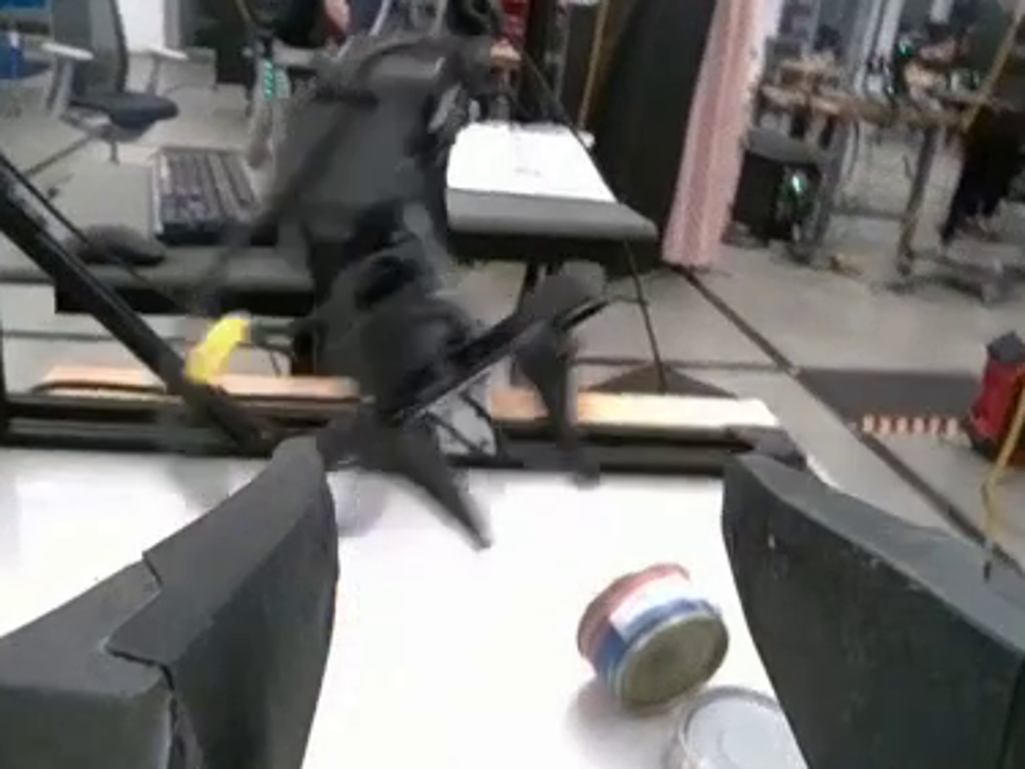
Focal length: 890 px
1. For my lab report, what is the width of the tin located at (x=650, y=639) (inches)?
3.0 inches
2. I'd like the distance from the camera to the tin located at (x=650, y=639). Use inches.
19.6 inches
